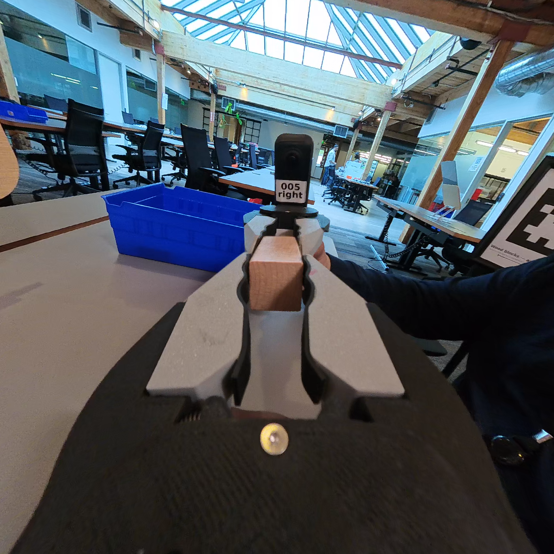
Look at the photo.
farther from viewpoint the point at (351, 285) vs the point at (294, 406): The point at (351, 285)
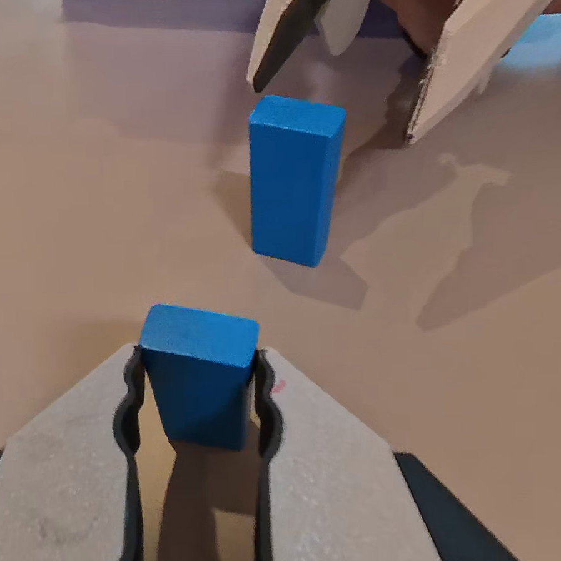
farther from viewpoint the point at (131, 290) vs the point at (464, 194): The point at (464, 194)
